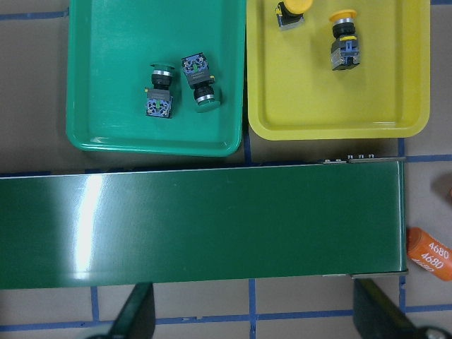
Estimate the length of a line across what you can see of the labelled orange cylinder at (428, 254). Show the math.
Physical span ≈ 4.4 cm
Edges: (421, 266), (438, 241)
Apparent span = √((438 - 421)² + (266 - 241)²) = 30 px
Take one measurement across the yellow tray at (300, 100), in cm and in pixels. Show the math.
Physical span ≈ 26.0 cm
Edges: (248, 69), (429, 69)
Apparent span = 429 - 248 = 181 px
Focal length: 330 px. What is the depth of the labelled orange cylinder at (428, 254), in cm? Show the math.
Depth = focal length · physical span / apparent span = 330 · 4.4 / 30 = 48.4 cm
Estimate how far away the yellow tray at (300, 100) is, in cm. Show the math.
Depth = focal length · physical span / apparent span = 330 · 26.0 / 181 = 47.4 cm
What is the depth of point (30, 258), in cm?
43.8
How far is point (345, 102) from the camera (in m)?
0.496
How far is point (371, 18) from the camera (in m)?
0.489
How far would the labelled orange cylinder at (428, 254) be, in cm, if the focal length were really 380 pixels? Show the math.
Depth = focal length · physical span / apparent span = 380 · 4.4 / 30 = 55.7 cm
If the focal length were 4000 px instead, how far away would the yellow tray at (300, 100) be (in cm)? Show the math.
Depth = focal length · physical span / apparent span = 4000 · 26.0 / 181 = 574.6 cm
